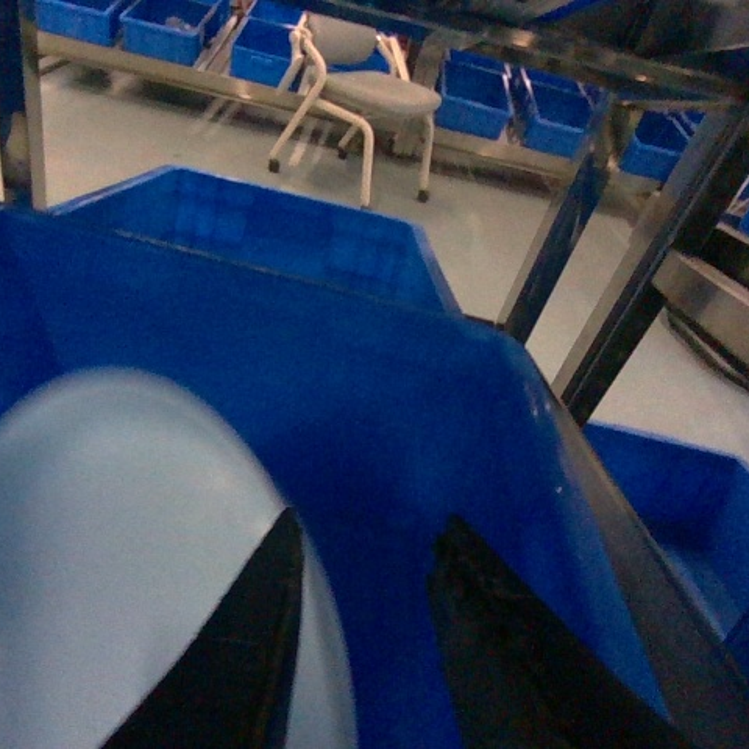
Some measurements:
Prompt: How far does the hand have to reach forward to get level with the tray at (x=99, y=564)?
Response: 6.3 cm.

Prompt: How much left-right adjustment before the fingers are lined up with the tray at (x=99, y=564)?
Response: That's 7.5 cm left.

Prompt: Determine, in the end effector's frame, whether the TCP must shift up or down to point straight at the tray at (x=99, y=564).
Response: You'd move down.

